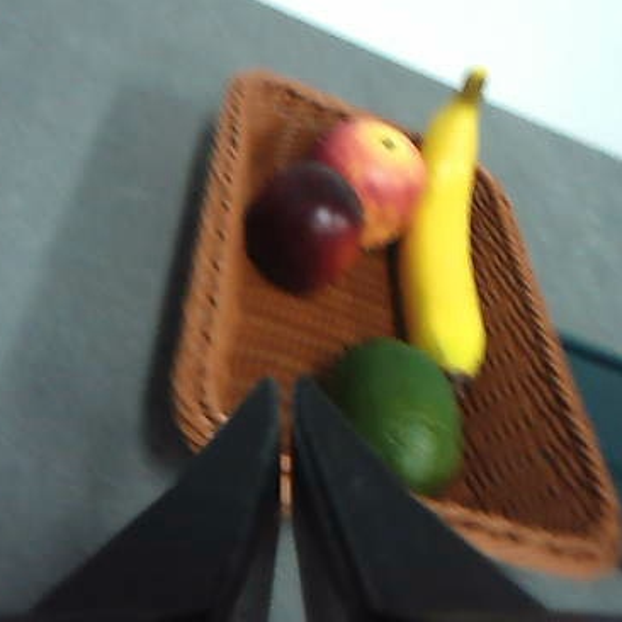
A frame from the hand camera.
(1) So is the banana left of the fingers, or right of them?
Solution: Right
(2) So is the avocado left of the fingers, or right of them?
Solution: Right
(3) So is the basket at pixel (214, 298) left of the fingers, or right of them?
Solution: Left
(4) wrist view, fingers at the avocado, up or down?
Solution: Down
